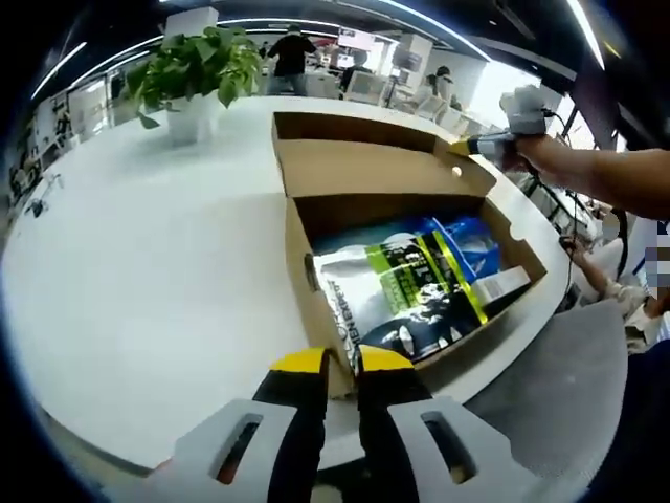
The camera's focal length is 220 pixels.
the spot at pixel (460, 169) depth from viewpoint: 32 centimetres
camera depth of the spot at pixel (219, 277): 21 centimetres
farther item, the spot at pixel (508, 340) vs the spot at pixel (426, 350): the spot at pixel (508, 340)
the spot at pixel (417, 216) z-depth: 26 centimetres
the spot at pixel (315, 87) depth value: 239 centimetres
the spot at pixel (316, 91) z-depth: 245 centimetres
